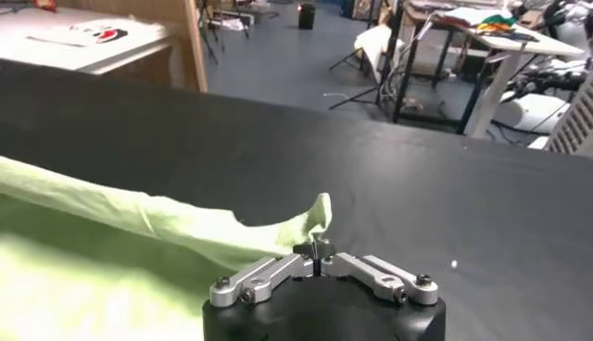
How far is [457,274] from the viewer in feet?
1.056

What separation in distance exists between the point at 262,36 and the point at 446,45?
8.036 feet

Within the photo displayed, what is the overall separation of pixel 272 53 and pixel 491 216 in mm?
3626

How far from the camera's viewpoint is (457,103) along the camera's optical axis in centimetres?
274.6

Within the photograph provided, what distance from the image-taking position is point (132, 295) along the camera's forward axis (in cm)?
27.0

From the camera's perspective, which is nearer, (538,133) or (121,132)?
(121,132)

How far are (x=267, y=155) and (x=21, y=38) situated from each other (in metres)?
0.919

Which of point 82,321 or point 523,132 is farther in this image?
point 523,132

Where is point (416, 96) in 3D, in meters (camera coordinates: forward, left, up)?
(2.801, -1.088, 0.722)

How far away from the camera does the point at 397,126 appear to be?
58.1 centimetres

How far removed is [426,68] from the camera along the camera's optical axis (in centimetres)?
328.3

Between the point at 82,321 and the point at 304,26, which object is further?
the point at 304,26

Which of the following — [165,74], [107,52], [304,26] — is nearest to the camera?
[107,52]

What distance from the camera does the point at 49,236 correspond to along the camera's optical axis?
12.30 inches

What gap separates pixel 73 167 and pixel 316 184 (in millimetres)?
340

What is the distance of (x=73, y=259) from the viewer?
29.4 centimetres

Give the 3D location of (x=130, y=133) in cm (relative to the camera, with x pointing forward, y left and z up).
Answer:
(49.9, 27.7, 6.8)

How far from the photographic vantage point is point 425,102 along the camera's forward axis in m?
2.715

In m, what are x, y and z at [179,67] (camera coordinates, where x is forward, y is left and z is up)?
(1.234, 0.483, 0.439)

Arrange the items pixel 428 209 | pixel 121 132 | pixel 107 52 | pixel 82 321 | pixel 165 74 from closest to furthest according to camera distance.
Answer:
1. pixel 82 321
2. pixel 428 209
3. pixel 121 132
4. pixel 107 52
5. pixel 165 74

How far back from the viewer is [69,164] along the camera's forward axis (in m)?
0.427

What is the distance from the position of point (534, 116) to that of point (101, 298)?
2774 millimetres

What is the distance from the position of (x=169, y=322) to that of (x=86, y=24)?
3.743 feet
